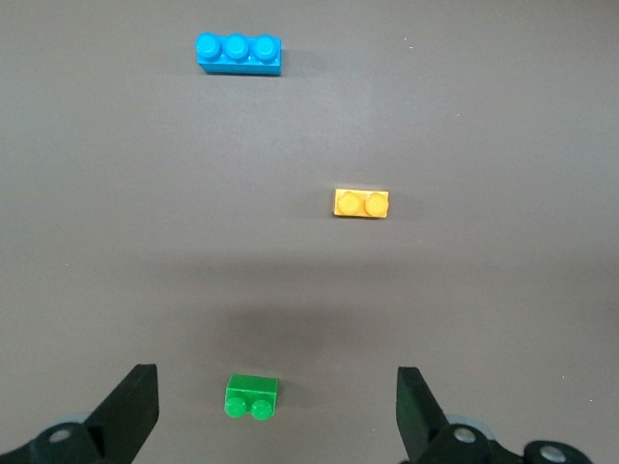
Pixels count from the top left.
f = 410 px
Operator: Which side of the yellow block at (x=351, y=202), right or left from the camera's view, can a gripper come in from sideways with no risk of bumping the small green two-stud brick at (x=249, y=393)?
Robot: Right.
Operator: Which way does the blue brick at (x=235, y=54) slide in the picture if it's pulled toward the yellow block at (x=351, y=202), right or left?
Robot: Right.
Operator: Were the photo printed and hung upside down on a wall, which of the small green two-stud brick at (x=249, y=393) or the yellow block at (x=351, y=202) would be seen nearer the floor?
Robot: The yellow block.
